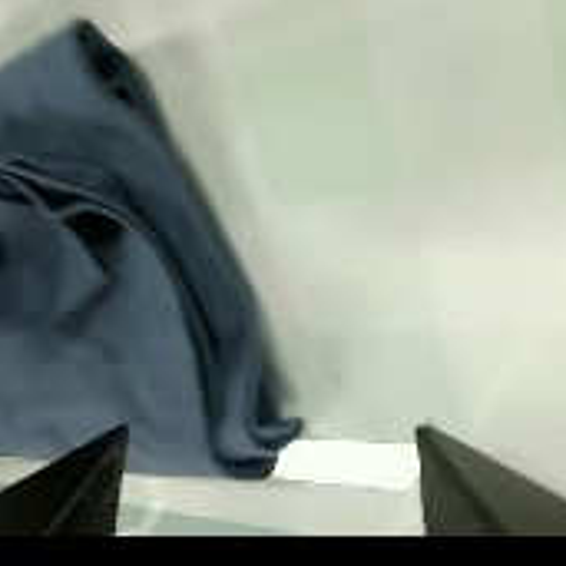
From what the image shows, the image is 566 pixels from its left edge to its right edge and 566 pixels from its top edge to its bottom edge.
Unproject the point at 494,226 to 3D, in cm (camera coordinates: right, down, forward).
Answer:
(5.2, -1.4, 18.9)

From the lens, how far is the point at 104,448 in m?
0.17

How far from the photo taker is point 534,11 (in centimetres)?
16.2

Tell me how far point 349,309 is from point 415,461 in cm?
5.5

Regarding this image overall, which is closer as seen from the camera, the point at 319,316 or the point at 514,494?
the point at 514,494

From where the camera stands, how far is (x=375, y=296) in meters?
0.22

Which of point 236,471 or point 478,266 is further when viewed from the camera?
point 236,471

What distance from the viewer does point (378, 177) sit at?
0.657 ft

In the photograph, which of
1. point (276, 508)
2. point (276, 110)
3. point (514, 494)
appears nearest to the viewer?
point (514, 494)

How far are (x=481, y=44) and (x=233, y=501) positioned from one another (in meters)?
0.21

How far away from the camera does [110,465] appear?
17.6 centimetres

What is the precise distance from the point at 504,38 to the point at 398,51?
0.99 inches

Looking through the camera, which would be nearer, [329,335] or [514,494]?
[514,494]

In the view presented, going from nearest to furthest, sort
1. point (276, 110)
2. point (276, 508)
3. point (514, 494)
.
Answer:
point (514, 494), point (276, 110), point (276, 508)

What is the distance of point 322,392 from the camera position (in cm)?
24.9

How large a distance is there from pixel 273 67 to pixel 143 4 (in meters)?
0.04

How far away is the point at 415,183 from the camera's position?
0.20 meters

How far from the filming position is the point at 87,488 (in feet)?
0.52

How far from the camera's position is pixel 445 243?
19.9 centimetres

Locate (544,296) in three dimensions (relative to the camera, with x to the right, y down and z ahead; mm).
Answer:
(65, 3, 191)

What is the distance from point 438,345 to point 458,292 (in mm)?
19

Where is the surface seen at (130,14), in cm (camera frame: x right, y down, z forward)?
(-4.4, -7.7, 21.9)

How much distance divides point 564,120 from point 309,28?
6.6 cm
